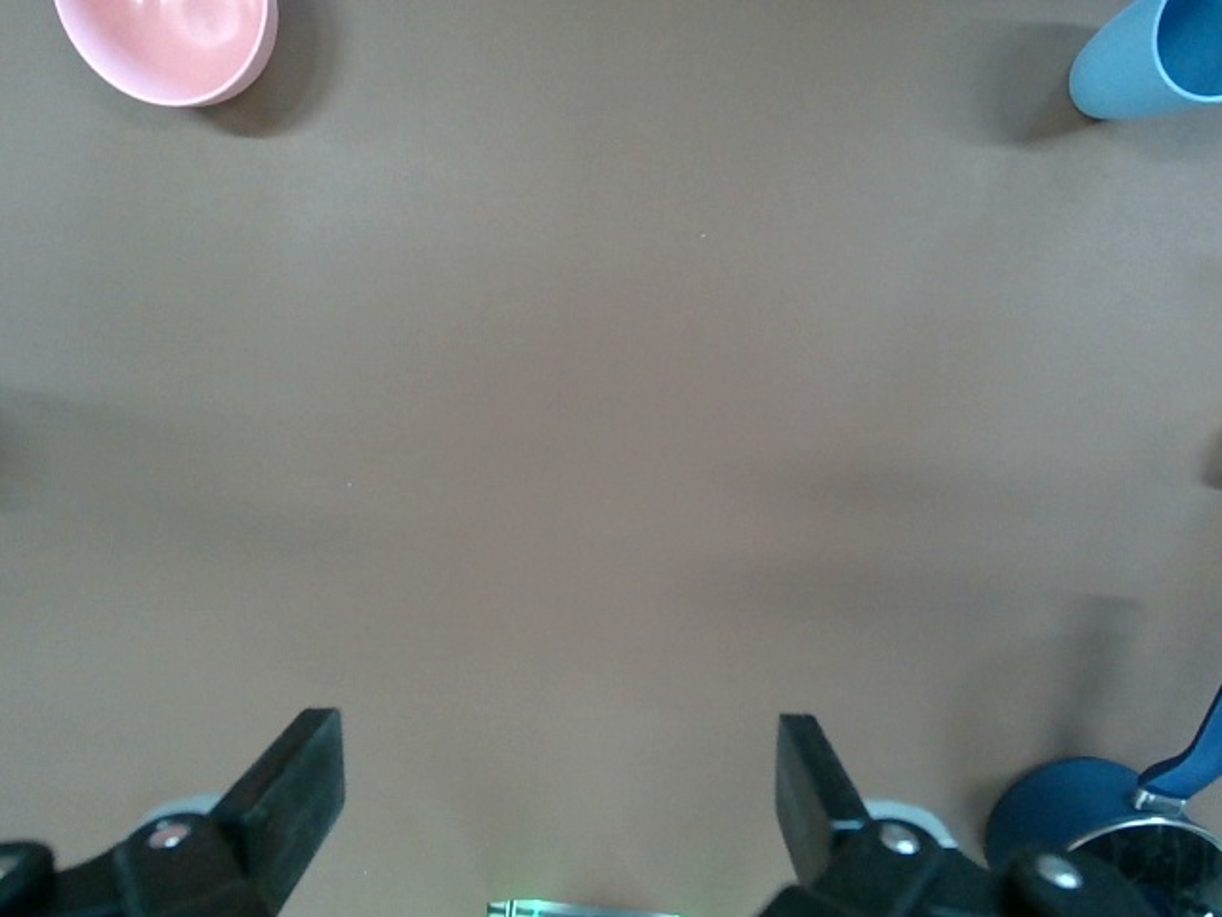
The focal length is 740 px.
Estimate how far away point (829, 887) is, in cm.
9.3
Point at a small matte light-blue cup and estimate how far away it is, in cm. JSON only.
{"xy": [1152, 62], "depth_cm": 42.8}
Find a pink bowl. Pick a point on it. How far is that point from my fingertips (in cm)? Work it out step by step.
Where the fingertips would meet: at (567, 730), depth ≈ 16.4 cm
Pink bowl: at (167, 52), depth ≈ 50.1 cm
Ahead = object depth − fingertip depth = 50.1 − 16.4 = 33.7 cm
Right of the fingertips ≈ -29.7 cm
Down from the fingertips ≈ -34.0 cm
Straight-line distance = √(ahead² + right² + down²) = √(33.7² + (-29.7)² + (-34.0)²) = 56.3 cm
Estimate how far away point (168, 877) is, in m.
0.096
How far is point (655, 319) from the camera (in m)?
0.556
